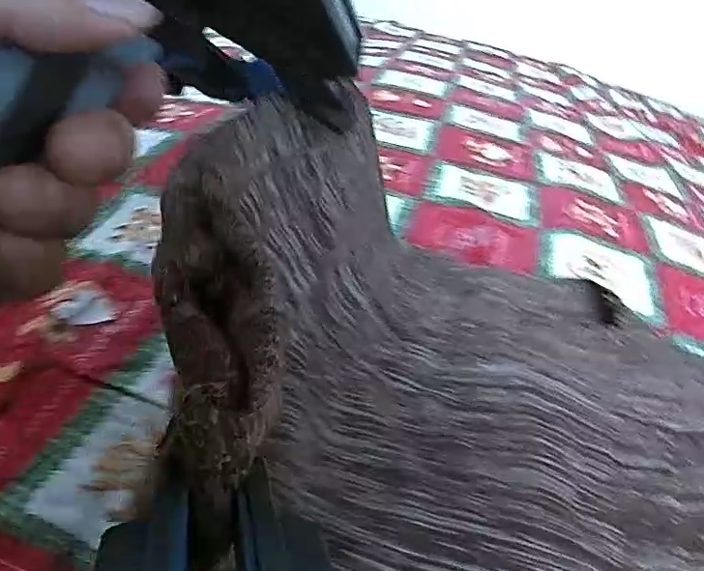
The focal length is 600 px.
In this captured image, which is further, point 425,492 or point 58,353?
point 58,353

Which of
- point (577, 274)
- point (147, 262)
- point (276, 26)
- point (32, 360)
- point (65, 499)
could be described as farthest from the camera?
point (577, 274)

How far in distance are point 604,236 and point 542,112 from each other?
0.367m

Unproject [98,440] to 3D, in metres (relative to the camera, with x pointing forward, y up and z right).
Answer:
(0.213, -0.062, -0.099)

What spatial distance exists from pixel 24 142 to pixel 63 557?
0.136 meters

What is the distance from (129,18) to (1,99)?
0.035 metres

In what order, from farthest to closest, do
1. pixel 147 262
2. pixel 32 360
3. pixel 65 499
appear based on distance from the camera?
pixel 147 262 > pixel 32 360 > pixel 65 499

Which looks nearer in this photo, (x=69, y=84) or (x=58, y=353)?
(x=69, y=84)

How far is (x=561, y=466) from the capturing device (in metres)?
0.229

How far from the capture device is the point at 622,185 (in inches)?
21.98

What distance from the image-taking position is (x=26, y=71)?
0.117m

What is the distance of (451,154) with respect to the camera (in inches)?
21.77

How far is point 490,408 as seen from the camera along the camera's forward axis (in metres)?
0.250

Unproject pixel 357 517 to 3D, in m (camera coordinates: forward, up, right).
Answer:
(0.203, -0.082, 0.005)

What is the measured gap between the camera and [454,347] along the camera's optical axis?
0.932 feet

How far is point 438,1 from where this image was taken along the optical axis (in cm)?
163.6

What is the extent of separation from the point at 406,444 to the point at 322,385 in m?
0.043

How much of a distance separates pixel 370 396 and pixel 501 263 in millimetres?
177

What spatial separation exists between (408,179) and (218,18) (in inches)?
13.84

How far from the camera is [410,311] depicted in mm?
302

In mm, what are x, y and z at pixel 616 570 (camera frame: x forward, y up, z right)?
(192, -103, 107)

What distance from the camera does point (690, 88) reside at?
1.500 meters
